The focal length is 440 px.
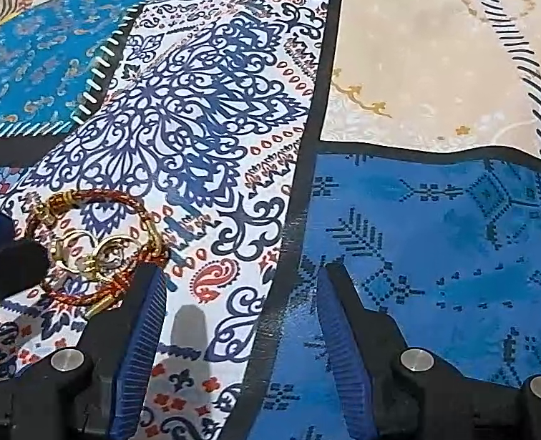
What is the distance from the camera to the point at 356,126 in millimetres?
174

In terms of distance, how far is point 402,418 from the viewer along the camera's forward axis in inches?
2.79

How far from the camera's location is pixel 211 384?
0.12m

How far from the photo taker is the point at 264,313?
13.1 cm

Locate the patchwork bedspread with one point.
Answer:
[501,196]

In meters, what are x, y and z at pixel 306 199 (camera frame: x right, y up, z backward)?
(0.013, 0.007, -0.154)

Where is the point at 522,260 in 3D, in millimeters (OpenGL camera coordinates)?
(80, -15, -124)

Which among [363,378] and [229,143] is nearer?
[363,378]

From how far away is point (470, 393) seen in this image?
0.07 meters

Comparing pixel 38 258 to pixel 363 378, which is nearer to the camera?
pixel 363 378

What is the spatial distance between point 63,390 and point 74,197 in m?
0.12

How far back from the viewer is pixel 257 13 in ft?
0.69

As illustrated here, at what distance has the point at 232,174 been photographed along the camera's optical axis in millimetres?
166

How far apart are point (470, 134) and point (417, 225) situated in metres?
0.05

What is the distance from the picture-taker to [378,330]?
9.2 centimetres

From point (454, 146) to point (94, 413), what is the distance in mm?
150

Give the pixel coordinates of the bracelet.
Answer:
(93, 246)

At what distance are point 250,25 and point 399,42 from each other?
7.9 centimetres
